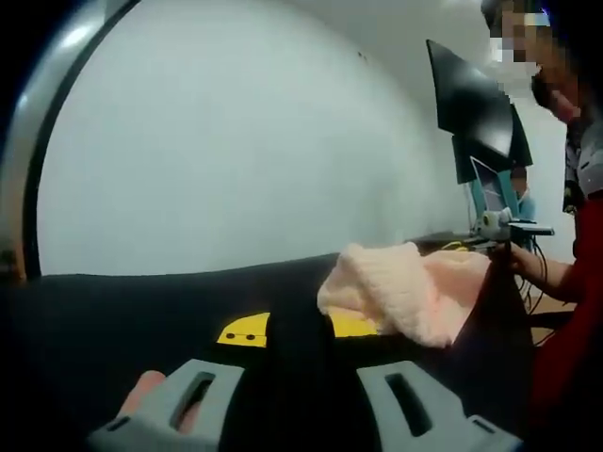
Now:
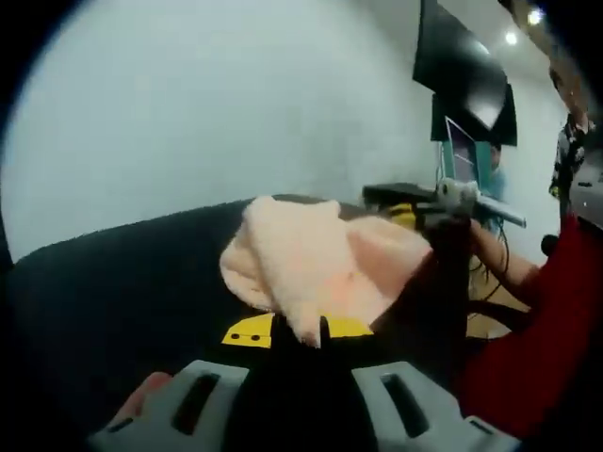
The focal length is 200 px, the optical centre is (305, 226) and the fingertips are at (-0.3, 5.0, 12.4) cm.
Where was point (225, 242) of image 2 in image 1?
[318, 286]
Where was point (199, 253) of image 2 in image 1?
[295, 296]
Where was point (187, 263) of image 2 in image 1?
[285, 304]
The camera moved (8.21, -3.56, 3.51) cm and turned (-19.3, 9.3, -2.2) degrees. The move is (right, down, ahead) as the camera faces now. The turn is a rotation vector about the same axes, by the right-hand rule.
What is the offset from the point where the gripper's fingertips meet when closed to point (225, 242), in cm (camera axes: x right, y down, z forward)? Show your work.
In image 1: (318, 286)
Lens distortion: too large to triangulate
Depth ≈ 32.9 cm
Right of the camera ≈ -13.9 cm
Down from the camera ≈ 2.8 cm
Offset = (right, down, depth) − fingertips = (-13.9, 2.8, 32.9) − (-0.3, 5.0, 12.4) = (-13.6, -2.2, 20.5) cm
Between the fingers? no
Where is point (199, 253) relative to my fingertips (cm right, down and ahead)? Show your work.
In image 1: (295, 296)
Lens distortion: too large to triangulate
Depth ≈ 28.7 cm
Right of the camera ≈ -17.0 cm
Down from the camera ≈ 4.4 cm
Offset = (right, down, depth) − fingertips = (-17.0, 4.4, 28.7) − (-0.3, 5.0, 12.4) = (-16.7, -0.6, 16.3) cm
Between the fingers? no
